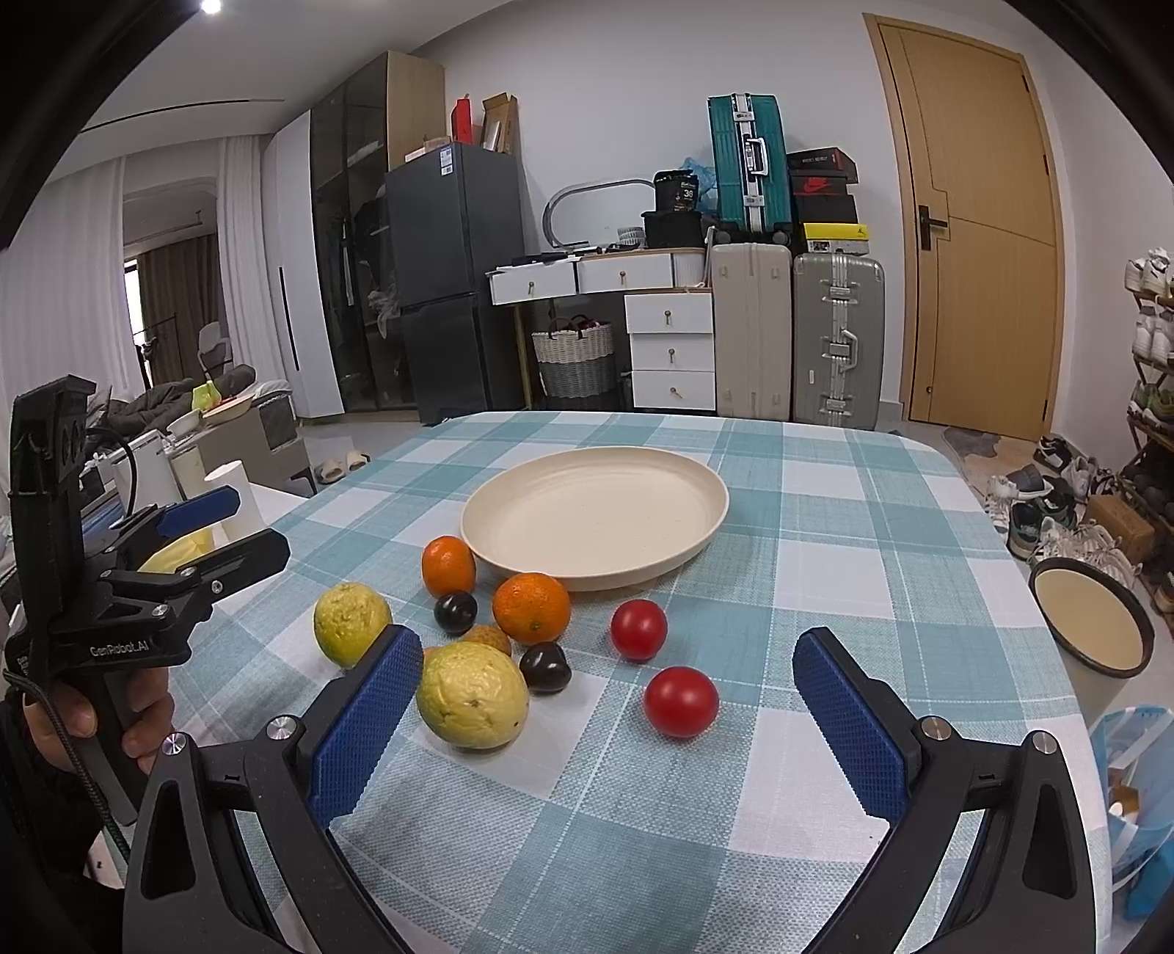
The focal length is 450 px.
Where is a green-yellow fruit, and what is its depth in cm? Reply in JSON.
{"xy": [470, 697], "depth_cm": 15.7}
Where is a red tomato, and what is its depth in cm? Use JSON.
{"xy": [679, 697], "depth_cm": 16.8}
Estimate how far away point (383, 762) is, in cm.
16.8
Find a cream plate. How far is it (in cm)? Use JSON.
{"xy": [596, 518], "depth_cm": 35.0}
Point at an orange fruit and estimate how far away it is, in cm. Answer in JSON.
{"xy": [532, 604], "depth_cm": 21.8}
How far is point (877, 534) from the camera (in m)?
0.297
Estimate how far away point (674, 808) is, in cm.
14.7
